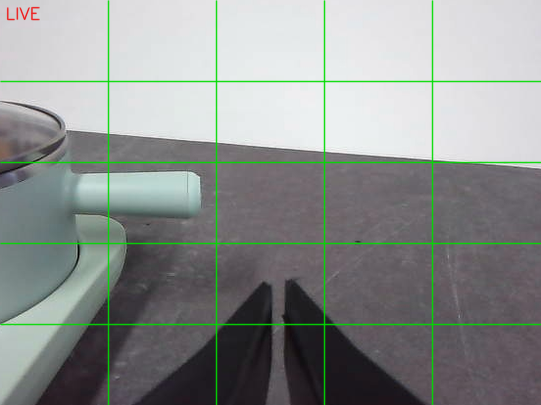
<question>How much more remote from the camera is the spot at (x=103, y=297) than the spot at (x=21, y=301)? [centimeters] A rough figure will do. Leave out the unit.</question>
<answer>6</answer>
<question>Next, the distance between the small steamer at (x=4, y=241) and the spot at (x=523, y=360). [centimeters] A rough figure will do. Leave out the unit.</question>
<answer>36</answer>
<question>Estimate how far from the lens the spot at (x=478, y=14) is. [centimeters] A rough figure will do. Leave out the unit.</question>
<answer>63</answer>
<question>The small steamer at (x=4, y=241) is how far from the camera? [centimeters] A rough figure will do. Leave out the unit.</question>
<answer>24</answer>
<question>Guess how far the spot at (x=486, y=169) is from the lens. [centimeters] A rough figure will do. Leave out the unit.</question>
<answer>71</answer>
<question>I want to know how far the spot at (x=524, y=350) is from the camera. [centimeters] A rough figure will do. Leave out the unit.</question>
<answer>34</answer>
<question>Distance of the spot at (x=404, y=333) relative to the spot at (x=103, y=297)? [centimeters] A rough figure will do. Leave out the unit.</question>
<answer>23</answer>
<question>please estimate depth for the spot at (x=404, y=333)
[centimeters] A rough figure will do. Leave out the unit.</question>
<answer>35</answer>
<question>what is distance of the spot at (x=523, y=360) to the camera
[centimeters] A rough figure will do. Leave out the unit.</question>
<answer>33</answer>
